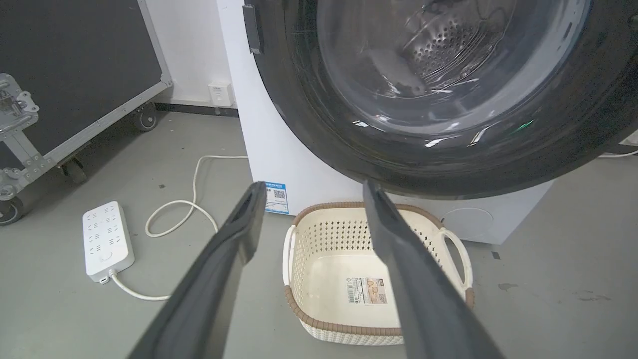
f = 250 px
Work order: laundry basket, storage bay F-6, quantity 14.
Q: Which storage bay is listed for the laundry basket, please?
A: The laundry basket is listed for storage bay F-6.
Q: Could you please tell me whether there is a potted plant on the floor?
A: No, there isn't.
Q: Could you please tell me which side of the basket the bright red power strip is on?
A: It's on the left, but it's white, not red.
Q: How much distance separates the camera from the surface at (550, 95)? Answer in a sentence.
A: The distance between the camera and the surface at (550, 95) comes out to 31.0 centimeters.
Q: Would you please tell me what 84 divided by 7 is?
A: It's 12.
Q: How much further away from here is the surface at (59, 318) than the surface at (539, 160)? Answer in a sentence.
A: How much farther the surface at (59, 318) is than the surface at (539, 160) from the camera: 13.1 centimeters.
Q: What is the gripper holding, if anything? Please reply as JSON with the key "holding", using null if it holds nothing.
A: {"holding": null}
